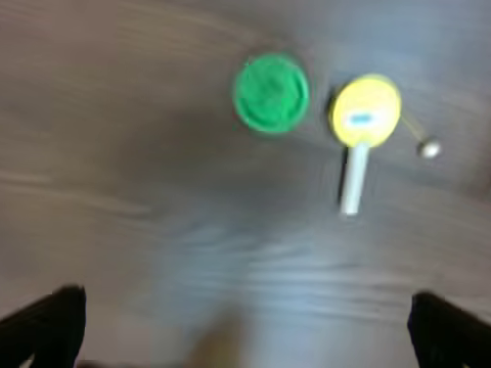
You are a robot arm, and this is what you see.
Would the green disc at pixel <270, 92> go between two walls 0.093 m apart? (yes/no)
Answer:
yes
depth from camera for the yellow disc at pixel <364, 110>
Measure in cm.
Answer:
24.4 cm
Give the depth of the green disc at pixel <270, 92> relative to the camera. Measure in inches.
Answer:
9.5 in
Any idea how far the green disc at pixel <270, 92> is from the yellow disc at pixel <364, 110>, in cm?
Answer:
7.1 cm
